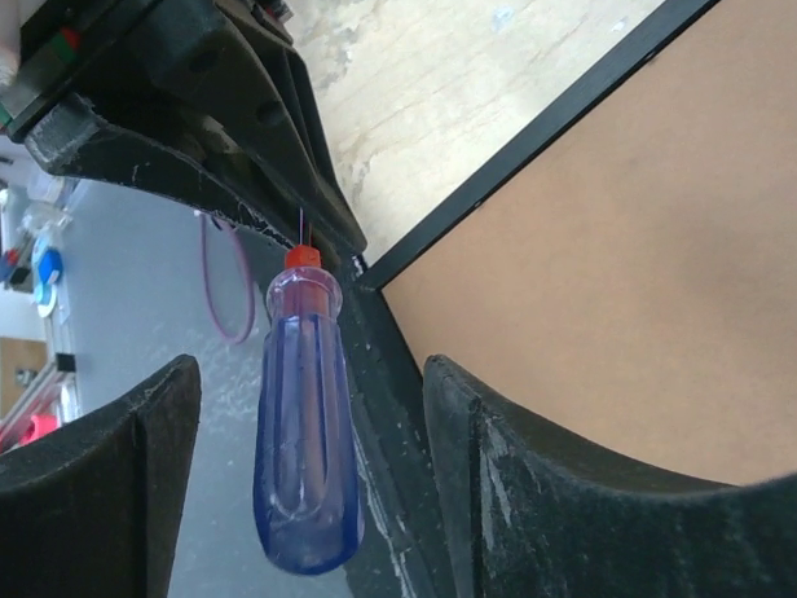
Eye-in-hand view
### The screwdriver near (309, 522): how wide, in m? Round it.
0.02 meters

